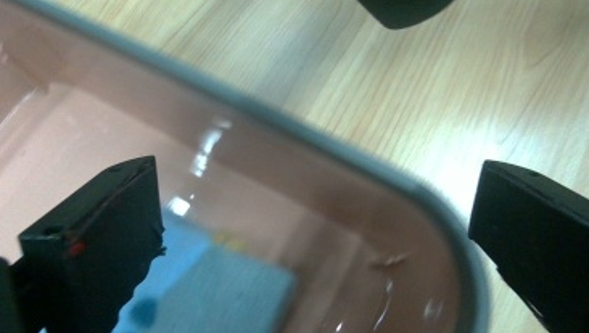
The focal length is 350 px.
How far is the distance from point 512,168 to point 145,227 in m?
0.090

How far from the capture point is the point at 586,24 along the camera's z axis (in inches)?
9.32

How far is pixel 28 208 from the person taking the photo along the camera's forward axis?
0.639 feet

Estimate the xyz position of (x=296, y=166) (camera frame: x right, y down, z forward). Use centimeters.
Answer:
(0.1, 0.0, 14.9)

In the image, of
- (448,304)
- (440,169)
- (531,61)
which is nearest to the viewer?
(448,304)

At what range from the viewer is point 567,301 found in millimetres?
67

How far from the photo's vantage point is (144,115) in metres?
0.204

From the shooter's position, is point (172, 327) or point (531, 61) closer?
point (172, 327)

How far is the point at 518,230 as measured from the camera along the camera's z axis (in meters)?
0.078

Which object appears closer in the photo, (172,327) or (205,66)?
(172,327)

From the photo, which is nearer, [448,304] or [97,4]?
[448,304]

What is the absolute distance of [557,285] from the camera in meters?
0.069

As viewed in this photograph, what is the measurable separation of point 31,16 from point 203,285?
5.41 inches

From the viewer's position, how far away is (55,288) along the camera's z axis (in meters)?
0.059

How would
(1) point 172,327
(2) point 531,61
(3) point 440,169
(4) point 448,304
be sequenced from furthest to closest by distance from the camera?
(2) point 531,61 → (3) point 440,169 → (1) point 172,327 → (4) point 448,304

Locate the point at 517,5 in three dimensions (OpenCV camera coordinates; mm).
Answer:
(152, -110, 241)

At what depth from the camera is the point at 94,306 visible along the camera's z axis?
0.211ft

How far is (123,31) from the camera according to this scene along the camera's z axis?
0.768 ft

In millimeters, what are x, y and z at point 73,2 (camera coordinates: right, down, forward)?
(-158, -117, 241)

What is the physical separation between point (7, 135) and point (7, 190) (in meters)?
0.035

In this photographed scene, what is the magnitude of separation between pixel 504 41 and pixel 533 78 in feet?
0.101

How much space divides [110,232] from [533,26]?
28.0 centimetres

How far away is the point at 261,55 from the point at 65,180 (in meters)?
0.143
